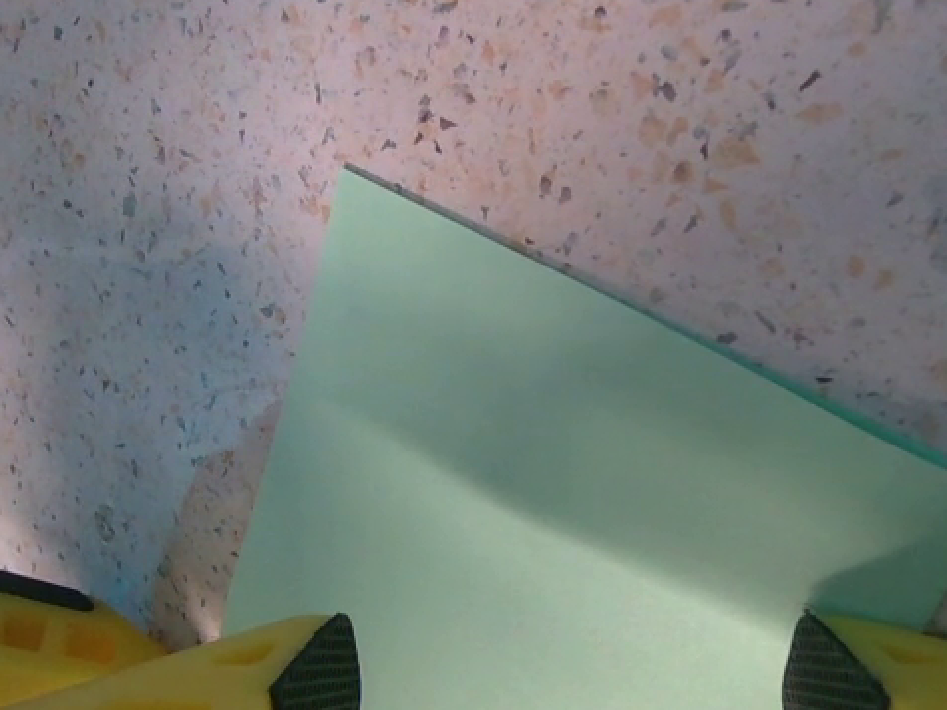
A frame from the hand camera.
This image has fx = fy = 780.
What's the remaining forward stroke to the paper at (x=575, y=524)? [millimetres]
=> 18 millimetres.
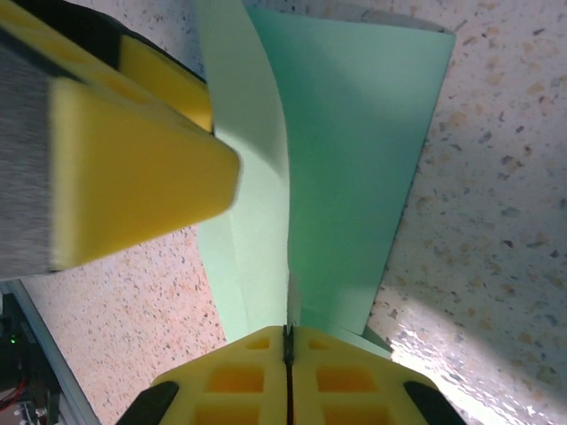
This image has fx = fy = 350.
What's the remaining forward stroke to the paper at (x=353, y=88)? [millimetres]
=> 54 millimetres.
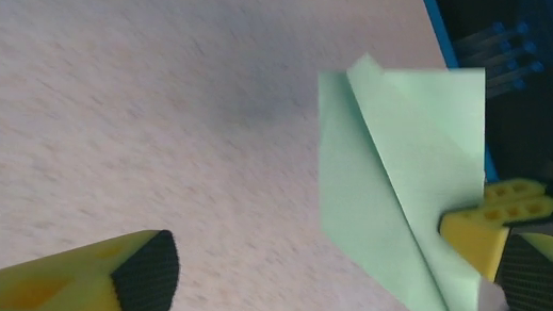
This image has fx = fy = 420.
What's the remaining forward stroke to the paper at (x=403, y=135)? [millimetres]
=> 137 millimetres.
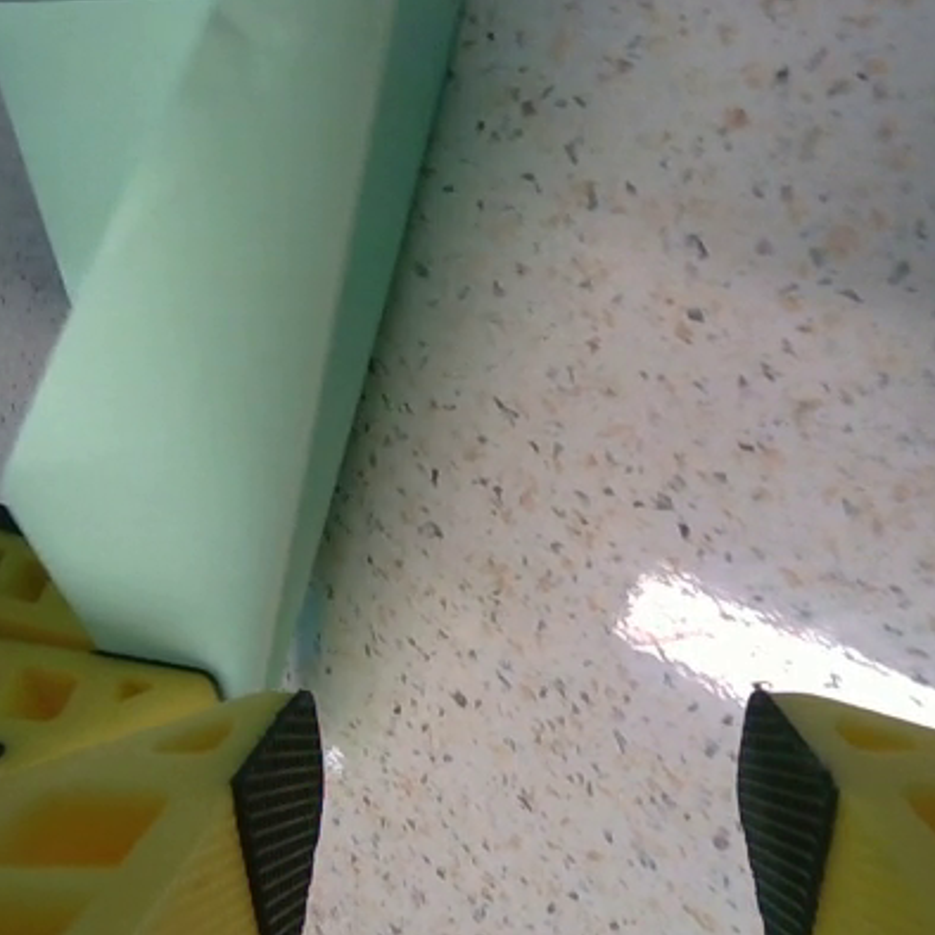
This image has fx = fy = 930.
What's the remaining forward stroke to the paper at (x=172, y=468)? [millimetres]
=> 52 millimetres.
